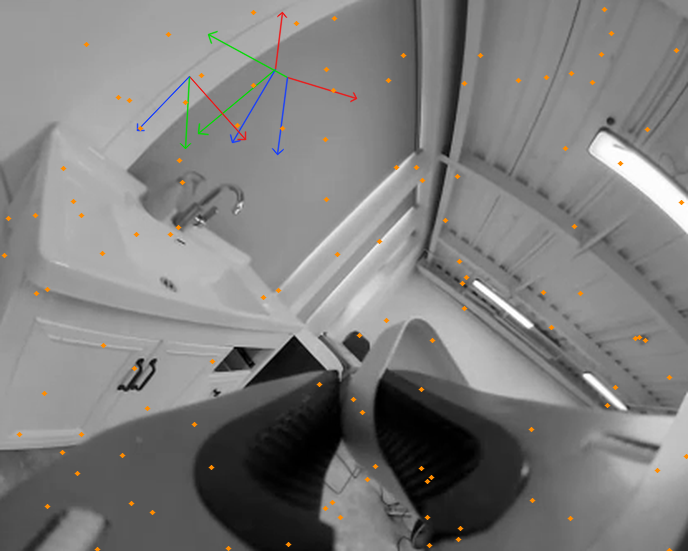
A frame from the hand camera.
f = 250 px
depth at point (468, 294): 4.58 m.
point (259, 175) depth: 1.16 m.
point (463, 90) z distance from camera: 1.44 m.
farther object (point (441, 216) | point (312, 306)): Point (441, 216).
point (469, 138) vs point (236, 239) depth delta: 0.69 m.
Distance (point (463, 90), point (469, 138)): 0.68 m.
